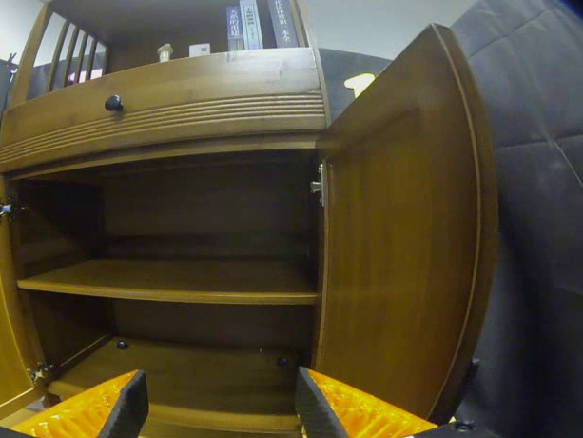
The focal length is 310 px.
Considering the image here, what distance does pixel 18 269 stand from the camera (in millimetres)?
391

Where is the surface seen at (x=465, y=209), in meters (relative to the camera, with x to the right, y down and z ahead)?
(0.073, -0.006, 0.113)

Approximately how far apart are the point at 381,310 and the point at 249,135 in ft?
0.920

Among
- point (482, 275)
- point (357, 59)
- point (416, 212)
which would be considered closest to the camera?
point (482, 275)

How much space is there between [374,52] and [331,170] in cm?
128.9

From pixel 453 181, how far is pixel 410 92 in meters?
0.061

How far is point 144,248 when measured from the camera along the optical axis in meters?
0.704

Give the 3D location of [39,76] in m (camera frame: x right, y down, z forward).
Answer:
(-0.529, -0.396, 0.444)

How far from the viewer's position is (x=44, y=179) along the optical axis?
0.471 metres

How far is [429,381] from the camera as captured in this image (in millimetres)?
124

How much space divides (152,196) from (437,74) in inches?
28.18

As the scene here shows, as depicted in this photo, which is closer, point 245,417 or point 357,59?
point 245,417

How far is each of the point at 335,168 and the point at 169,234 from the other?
0.524 m

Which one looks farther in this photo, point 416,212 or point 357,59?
point 357,59

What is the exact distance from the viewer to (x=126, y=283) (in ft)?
1.372

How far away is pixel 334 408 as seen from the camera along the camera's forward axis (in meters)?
0.097

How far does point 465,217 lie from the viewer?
0.372ft

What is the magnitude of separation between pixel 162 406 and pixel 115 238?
495 mm

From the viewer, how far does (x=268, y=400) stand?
0.478 metres

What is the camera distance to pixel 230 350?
692mm

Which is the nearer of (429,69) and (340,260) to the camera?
(429,69)

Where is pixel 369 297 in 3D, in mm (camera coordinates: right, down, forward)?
(64, 67, 230)

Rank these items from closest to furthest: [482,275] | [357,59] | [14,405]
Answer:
[482,275], [14,405], [357,59]
